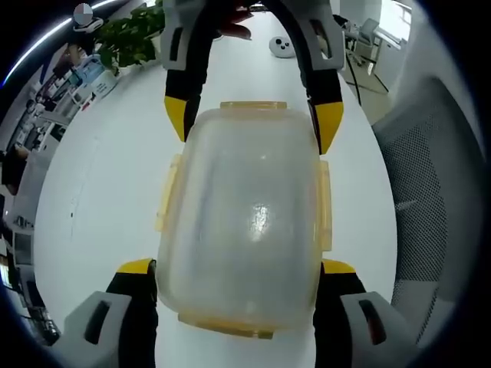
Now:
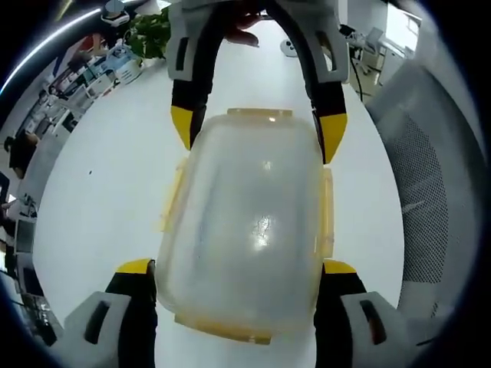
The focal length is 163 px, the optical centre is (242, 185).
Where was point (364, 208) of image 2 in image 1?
hidden
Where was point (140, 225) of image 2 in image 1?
hidden
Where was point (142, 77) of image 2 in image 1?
[119, 86]
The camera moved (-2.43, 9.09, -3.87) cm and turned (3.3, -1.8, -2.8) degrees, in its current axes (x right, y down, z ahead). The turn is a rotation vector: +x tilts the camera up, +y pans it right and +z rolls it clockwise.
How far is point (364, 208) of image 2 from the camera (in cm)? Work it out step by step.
In image 1: hidden, so can't triangulate
Depth ≈ 15.5 cm
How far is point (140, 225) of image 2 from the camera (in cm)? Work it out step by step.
In image 1: hidden, so can't triangulate
Depth ≈ 18.3 cm
